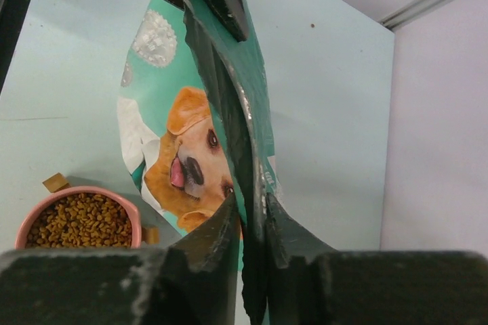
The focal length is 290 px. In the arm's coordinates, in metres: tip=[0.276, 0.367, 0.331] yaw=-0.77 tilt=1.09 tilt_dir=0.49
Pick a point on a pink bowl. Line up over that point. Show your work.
Pink bowl: pixel (76, 189)
Where the gripper would land: (196, 198)
Error right in the picture ≈ -0.080 m
Error up in the picture ≈ 0.010 m
Picture right, in the arm's axes = (cos(yaw), sin(yaw)) = (cos(-0.77), sin(-0.77)) = (0.718, -0.696)
Picture up, in the arm's axes = (-sin(yaw), cos(yaw)) = (0.696, 0.718)
Move = error right × picture right + error up × picture up = -0.080 × (0.718, -0.696) + 0.010 × (0.696, 0.718) = (-0.050, 0.063) m
New position = tip + move = (0.276, 0.367) + (-0.050, 0.063) = (0.226, 0.430) m
Distance to move = √((-0.050)² + 0.063²) = 0.080 m
Lined up to begin with (within 0.02 m)? 0.080 ≥ 0.02, so no
